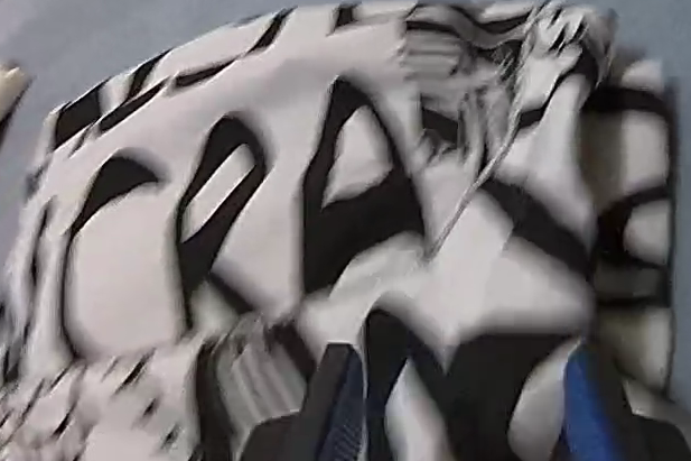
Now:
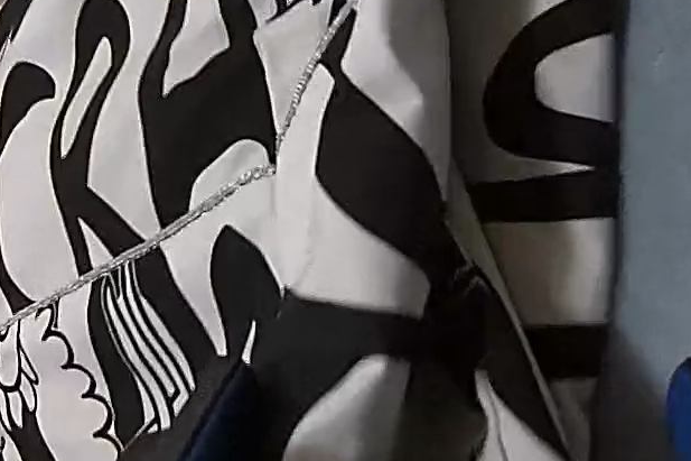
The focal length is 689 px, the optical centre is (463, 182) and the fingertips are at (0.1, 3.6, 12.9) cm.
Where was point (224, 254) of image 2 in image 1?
[372, 326]
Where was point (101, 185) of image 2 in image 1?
[239, 260]
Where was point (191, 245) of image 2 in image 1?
[337, 316]
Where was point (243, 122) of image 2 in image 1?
[397, 234]
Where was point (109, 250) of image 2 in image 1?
[232, 316]
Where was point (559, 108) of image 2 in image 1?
[640, 251]
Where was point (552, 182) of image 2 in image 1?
[636, 295]
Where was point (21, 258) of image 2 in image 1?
[106, 314]
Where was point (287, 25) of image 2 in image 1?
[441, 170]
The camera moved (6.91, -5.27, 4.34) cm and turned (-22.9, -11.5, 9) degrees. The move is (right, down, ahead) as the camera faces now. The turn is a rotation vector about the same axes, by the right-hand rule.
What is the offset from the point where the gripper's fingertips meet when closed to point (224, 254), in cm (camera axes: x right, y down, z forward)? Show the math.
Same point in image 1: (372, 326)
Lens distortion: small
With the camera's turn undone = (372, 326) rotated by (22.9, 11.5, -9) degrees = (514, 48)
Shift in x = 514 - 224 = 290 px
Pixels from centre = 514 - 463 = 51 px
Depth = (focal length * move right - pixels from centre * move ahead) / shift = (689 * 6.91 - 51 * 4.34) / 290 = (4760.99 - 221.34) / 290 = 4539.65 / 290 = 15.7 cm
Right of the camera ≈ -5.7 cm
Down from the camera ≈ 1.7 cm
Offset = (right, down, depth) - fingertips = (-5.7, 1.7, 15.7) - (0.1, 3.6, 12.9) = (-5.8, -1.9, 2.8) cm
Is that point where the fingertips would close? no
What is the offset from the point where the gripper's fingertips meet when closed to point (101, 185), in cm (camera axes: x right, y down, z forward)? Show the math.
Same point in image 1: (239, 260)
Lens distortion: too large to triangulate
Estimated depth ≈ 17.6 cm
Right of the camera ≈ -10.3 cm
Down from the camera ≈ 0.1 cm
Offset = (right, down, depth) - fingertips = (-10.3, 0.1, 17.6) - (0.1, 3.6, 12.9) = (-10.4, -3.5, 4.7) cm
Is that point where the fingertips would close? no
